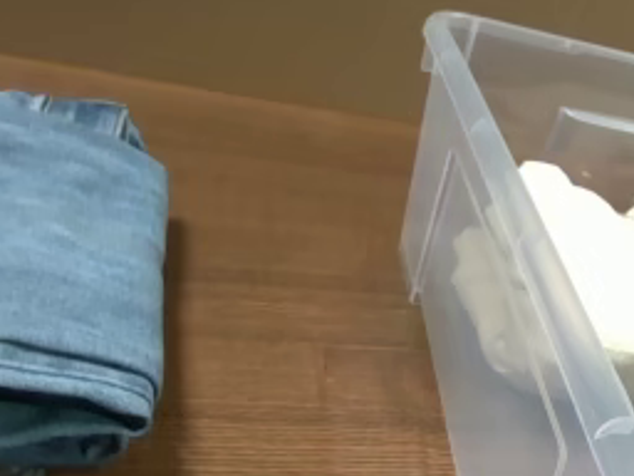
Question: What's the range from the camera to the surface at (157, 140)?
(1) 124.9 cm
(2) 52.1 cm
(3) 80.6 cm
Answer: (2)

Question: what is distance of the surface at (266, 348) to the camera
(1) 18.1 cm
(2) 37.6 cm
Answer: (2)

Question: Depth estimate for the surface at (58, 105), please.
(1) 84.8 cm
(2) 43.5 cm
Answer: (2)

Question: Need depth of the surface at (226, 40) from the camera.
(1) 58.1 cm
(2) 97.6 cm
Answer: (1)

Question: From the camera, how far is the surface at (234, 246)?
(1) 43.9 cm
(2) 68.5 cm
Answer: (1)

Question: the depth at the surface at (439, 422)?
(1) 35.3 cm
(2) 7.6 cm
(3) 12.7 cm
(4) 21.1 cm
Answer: (1)

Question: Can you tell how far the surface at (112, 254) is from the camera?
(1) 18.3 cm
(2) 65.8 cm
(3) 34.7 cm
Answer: (3)

